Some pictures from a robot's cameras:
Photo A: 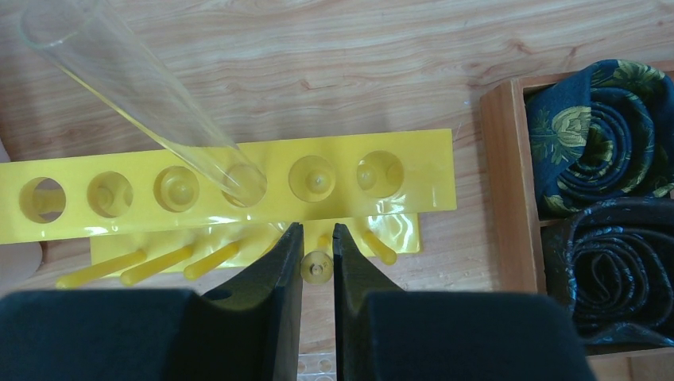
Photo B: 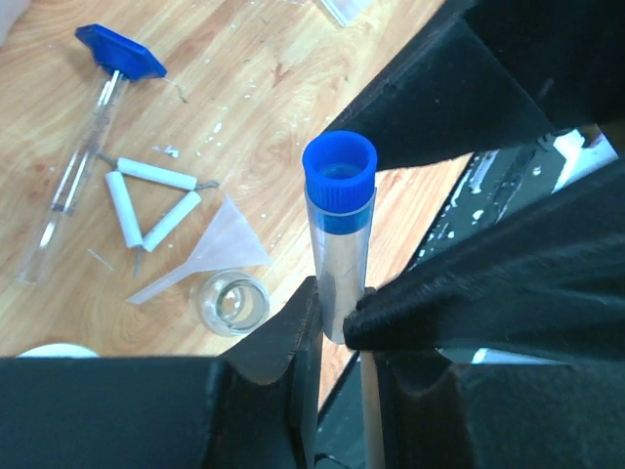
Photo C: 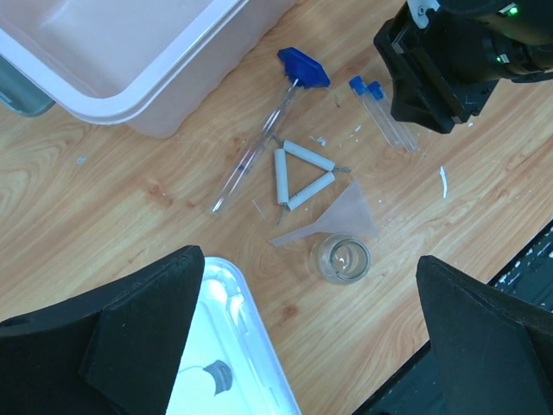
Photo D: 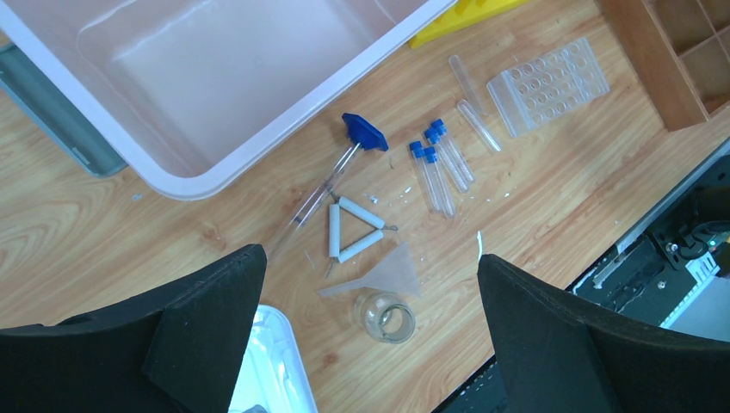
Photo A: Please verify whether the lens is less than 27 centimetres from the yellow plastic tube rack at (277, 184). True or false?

True

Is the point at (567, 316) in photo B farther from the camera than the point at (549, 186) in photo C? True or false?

False

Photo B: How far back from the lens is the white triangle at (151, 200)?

32.1 centimetres

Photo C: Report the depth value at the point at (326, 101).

38.4 centimetres

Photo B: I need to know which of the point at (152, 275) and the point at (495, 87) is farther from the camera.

The point at (152, 275)

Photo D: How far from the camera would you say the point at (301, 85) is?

39.6 centimetres

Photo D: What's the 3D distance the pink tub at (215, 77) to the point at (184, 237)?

16.3 centimetres

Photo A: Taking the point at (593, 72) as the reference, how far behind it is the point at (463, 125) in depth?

6.1 centimetres

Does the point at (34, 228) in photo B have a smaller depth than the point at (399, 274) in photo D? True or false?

True

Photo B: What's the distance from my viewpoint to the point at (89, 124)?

30.4 centimetres

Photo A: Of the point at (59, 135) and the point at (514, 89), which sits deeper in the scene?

The point at (59, 135)

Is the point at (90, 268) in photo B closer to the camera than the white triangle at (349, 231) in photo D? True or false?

True

